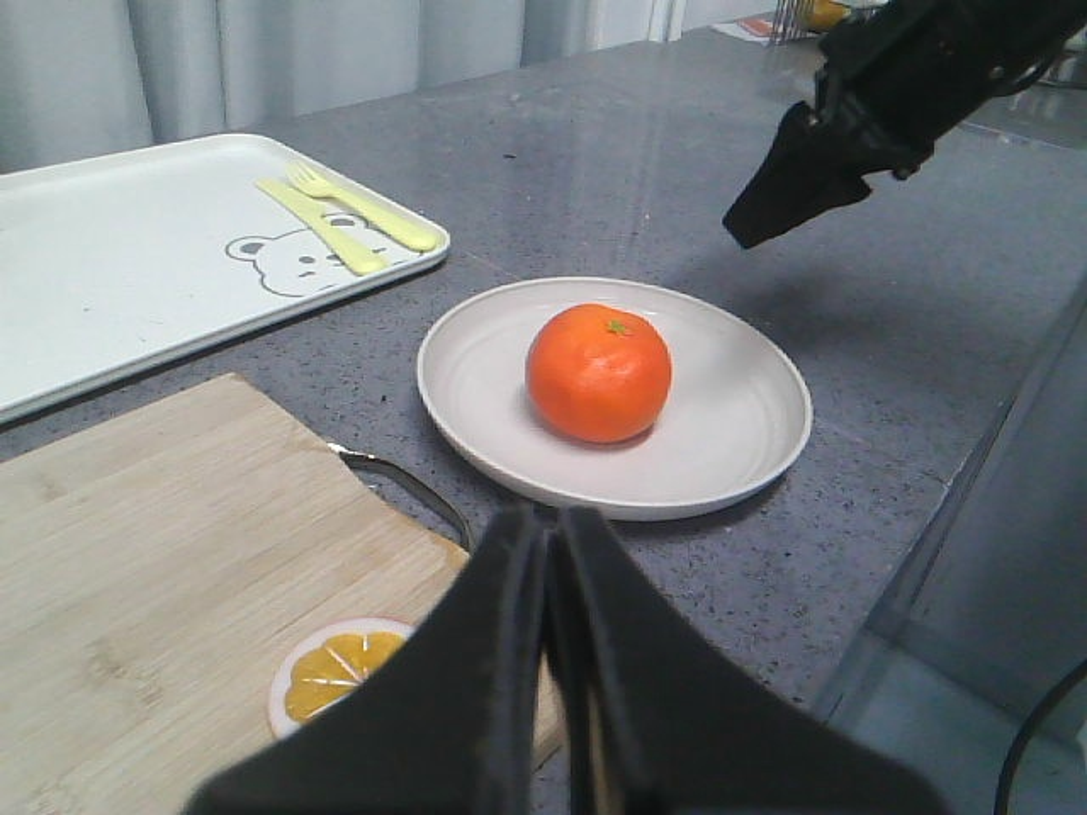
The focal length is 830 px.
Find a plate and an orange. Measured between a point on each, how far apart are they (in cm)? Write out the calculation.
Plate: at (734, 425), depth ≈ 43.4 cm
Orange: at (598, 365), depth ≈ 38.6 cm
Gap in the image plane ≈ 8.0 cm
Depth gap = 43.4 - 38.6 = 4.8 cm
Total distance = sqrt(gap in the image plane^2 + depth gap^2) = sqrt(8.0^2 + 4.8^2) = 9.3 cm
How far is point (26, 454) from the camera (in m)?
0.35
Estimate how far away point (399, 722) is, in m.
0.07
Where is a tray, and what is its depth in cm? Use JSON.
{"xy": [148, 255], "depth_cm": 52.8}
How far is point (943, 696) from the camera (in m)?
1.32
